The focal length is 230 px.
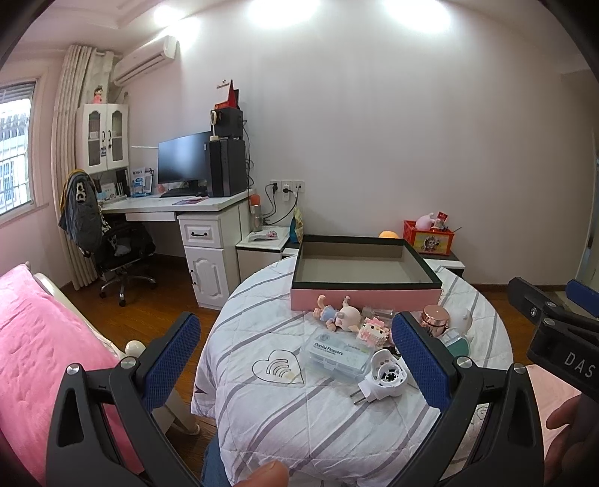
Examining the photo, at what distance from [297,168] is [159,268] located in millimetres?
1623

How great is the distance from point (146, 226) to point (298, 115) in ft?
5.962

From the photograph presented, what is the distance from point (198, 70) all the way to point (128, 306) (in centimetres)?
201.0

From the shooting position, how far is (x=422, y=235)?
1322mm

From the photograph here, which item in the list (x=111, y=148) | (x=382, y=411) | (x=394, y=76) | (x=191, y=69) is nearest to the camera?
(x=382, y=411)

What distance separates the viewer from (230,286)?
142.8cm

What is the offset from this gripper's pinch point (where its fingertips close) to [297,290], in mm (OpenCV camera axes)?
(5, 39, 259)

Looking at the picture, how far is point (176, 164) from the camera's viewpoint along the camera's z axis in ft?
5.126

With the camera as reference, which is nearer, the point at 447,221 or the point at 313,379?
the point at 313,379

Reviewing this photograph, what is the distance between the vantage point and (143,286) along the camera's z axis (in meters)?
1.699

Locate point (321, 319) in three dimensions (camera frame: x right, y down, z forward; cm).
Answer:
(4.5, 11.9, 36.2)

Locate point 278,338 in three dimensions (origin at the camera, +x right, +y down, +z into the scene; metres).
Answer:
(-0.023, 0.140, 0.332)

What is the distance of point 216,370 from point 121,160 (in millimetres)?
2470

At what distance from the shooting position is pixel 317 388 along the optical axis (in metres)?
0.246

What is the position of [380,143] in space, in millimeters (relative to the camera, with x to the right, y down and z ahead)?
(584, -700, 1377)

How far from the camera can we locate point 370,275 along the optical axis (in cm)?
50.9

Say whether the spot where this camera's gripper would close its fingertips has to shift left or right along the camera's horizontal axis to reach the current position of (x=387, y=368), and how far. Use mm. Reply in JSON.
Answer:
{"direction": "right", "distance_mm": 113}

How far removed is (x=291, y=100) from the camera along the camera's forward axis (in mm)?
1387

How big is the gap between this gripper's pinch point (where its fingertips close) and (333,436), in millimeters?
180

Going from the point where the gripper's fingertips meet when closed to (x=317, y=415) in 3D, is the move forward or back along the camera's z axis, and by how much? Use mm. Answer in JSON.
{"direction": "forward", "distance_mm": 79}

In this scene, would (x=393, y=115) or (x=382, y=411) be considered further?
(x=393, y=115)

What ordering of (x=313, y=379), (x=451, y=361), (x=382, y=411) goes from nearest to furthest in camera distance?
(x=451, y=361) → (x=382, y=411) → (x=313, y=379)

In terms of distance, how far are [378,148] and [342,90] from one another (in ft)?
1.576

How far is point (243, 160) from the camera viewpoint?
59.24 inches

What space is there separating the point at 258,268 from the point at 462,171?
1.623 meters

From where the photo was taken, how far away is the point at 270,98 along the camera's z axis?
1.405 m
